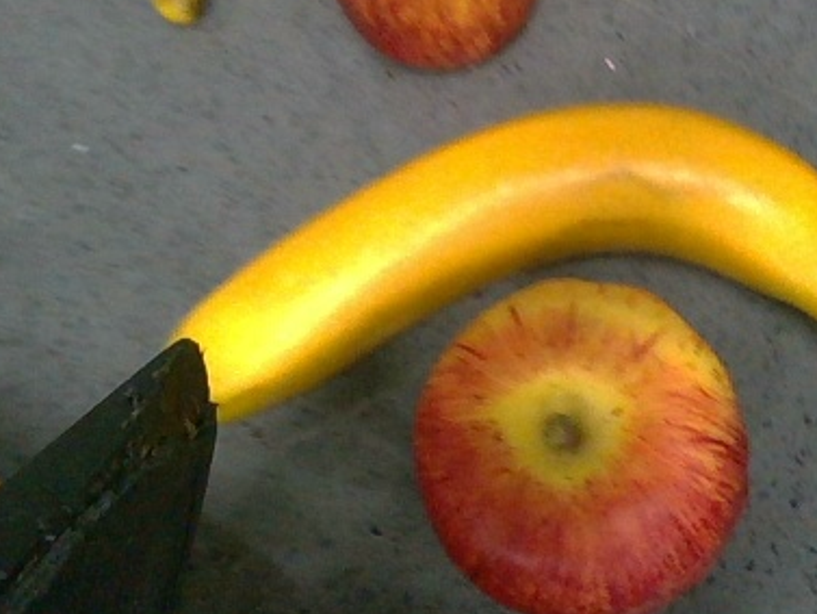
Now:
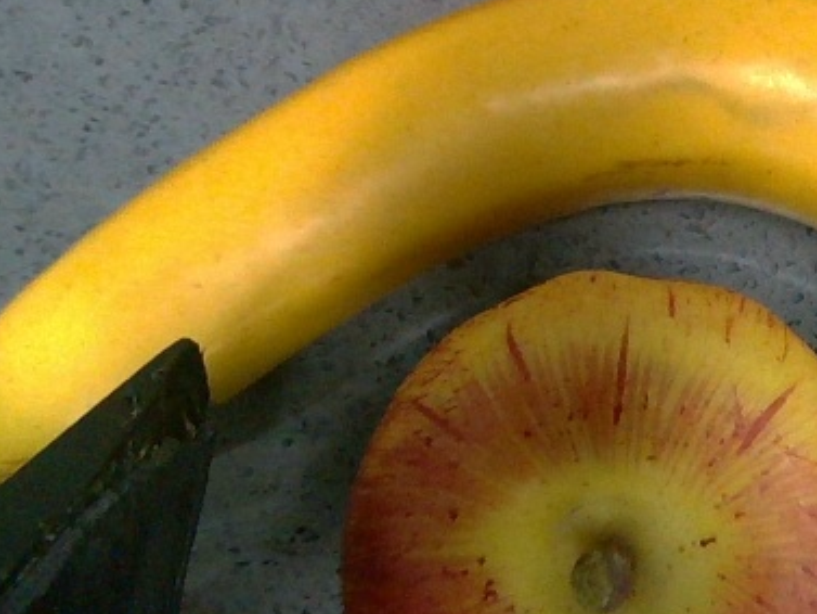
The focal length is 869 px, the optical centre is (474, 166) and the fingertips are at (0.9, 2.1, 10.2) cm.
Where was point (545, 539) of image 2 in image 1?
[528, 411]
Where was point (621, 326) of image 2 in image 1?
[572, 299]
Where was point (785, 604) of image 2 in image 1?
[655, 439]
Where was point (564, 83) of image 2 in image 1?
[548, 174]
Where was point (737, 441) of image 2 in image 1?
[633, 356]
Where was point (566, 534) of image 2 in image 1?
[540, 409]
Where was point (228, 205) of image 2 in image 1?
[338, 246]
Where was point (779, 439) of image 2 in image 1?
[655, 355]
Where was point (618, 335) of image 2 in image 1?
[570, 303]
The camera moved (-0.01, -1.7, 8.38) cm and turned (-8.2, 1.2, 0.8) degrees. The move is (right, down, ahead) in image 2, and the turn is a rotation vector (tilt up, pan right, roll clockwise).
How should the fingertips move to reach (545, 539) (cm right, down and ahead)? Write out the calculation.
Match in image 1: (528, 411)
Lens distortion: small
Corrected for the turn = (528, 411) rotated by (8.2, -1.2, -0.8) degrees = (511, 280)
Parallax in y = 280 - 539 = -259 px
Pixels from centre = 280 - 166 = 114 px
Depth = (focal length * move down - pixels from centre * move ahead) / parallax = (869 * (-1.7) - 114 * 8.38) / (-259) = (-1477.3 - 955.32) / (-259) = -2432.62 / (-259) = 9.4 cm
Right of the camera = (x - centre x) * depth / focal length = (545 - 474) * 9.4 / 869 = 0.8 cm
Down from the camera = (y - centre y) * depth / focal length = (539 - 166) * 9.4 / 869 = 4.0 cm
From the fingertips = (right, down, depth) - fingertips = (0.8, 4.0, 9.4) - (0.9, 2.1, 10.2) = (-0.1, 1.9, -0.8) cm
If I closed now, would that point be between the fingertips? maybe
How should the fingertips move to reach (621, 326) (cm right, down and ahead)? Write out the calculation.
Match in image 1: (572, 299)
Lens distortion: small
Corrected for the turn = (572, 299) rotated by (8.2, -1.2, -0.8) degrees = (554, 172)
Parallax in y = 172 - 326 = -154 px
Pixels from centre = 172 - 166 = 6 px
Depth = (focal length * move down - pixels from centre * move ahead) / parallax = (869 * (-1.7) - 6 * 8.38) / (-154) = (-1477.3 - 50.28) / (-154) = -1527.58 / (-154) = 9.9 cm
Right of the camera = (x - centre x) * depth / focal length = (621 - 474) * 9.9 / 869 = 1.7 cm
Down from the camera = (y - centre y) * depth / focal length = (326 - 166) * 9.9 / 869 = 1.8 cm
From the fingertips = (right, down, depth) - fingertips = (1.7, 1.8, 9.9) - (0.9, 2.1, 10.2) = (0.8, -0.3, -0.3) cm
If I closed now, would that point be between the fingertips? yes
